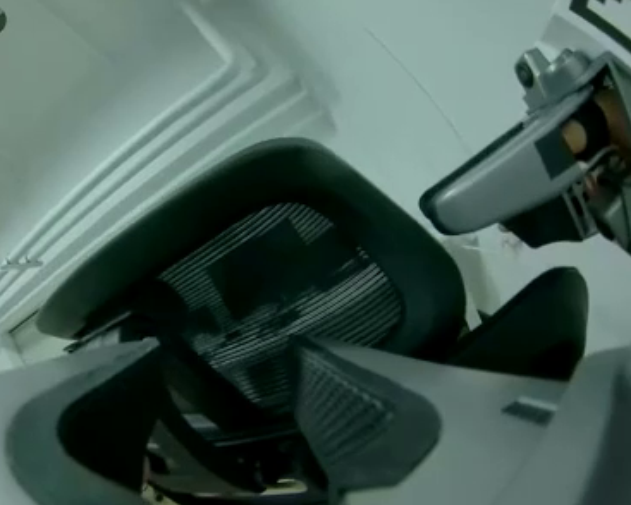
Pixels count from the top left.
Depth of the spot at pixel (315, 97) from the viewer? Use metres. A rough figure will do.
Roughly 1.6 meters.
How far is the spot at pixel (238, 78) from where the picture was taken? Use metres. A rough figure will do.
Somewhere near 1.2 meters.
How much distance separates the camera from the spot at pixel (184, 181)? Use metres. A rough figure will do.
Its depth is about 1.6 meters.
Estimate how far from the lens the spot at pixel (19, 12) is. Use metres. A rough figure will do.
The camera is 0.5 meters from the spot at pixel (19, 12).
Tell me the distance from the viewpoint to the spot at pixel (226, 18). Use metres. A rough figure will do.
The spot at pixel (226, 18) sits about 1.3 meters away.
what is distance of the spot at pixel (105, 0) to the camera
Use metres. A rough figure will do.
Roughly 0.9 meters from the viewpoint.
